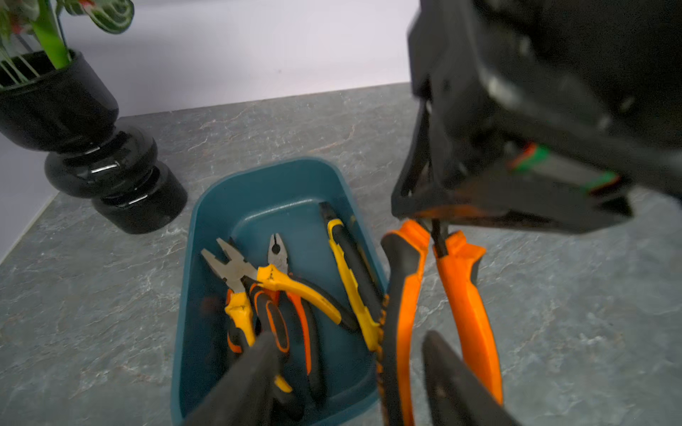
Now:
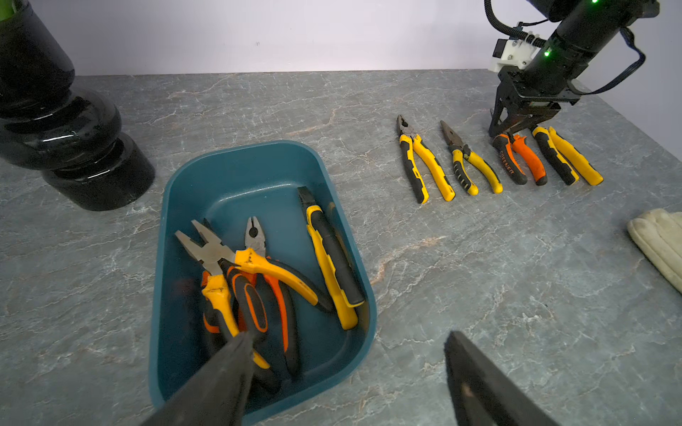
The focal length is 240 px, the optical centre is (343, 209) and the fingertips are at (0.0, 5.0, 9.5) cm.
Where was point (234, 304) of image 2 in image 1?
[257, 323]
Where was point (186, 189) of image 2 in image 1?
[212, 210]
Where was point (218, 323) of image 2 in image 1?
[240, 342]
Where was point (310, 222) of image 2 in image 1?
[332, 237]
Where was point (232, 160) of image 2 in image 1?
[256, 180]
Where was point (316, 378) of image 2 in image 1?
[341, 404]
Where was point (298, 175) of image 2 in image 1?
[319, 191]
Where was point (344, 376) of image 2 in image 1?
[370, 403]
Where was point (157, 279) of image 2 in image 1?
[183, 297]
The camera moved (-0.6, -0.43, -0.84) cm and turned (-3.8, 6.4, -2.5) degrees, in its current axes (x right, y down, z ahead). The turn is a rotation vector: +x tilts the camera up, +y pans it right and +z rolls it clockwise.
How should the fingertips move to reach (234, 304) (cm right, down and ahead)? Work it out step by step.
Match in image 1: (257, 323)
Lens distortion: small, but non-square pixels can throw off triangulation
Depth by eye: about 21.8 cm
Right of the camera: about -9.9 cm
Down from the camera: about 8.1 cm
Offset = (right, down, depth) - fingertips = (-9.9, 8.1, 21.8) - (0.0, 5.0, 9.5) = (-9.9, 3.1, 12.3) cm
Between the fingers? no
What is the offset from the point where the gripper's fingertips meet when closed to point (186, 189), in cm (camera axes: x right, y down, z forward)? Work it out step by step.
Match in image 1: (212, 210)
Lens distortion: small
Without the rotation = (212, 210) rotated by (3.8, -6.4, 2.5) degrees = (175, 187)
Parallax in x = 175 - 186 = -11 px
Pixels from centre = 175 - 343 = -168 px
Depth = (focal length * move right - pixels from centre * move ahead) / parallax = (240 * (-0.6) - (-168) * (-0.84)) / (-11) = (-144 - 141.12) / (-11) = -285.12 / (-11) = 25.9 cm
Right of the camera: about -17.1 cm
Down from the camera: about -2.0 cm
Offset = (right, down, depth) - fingertips = (-17.1, -2.0, 25.9) - (0.0, 5.0, 9.5) = (-17.1, -7.0, 16.4) cm
Between the fingers? no
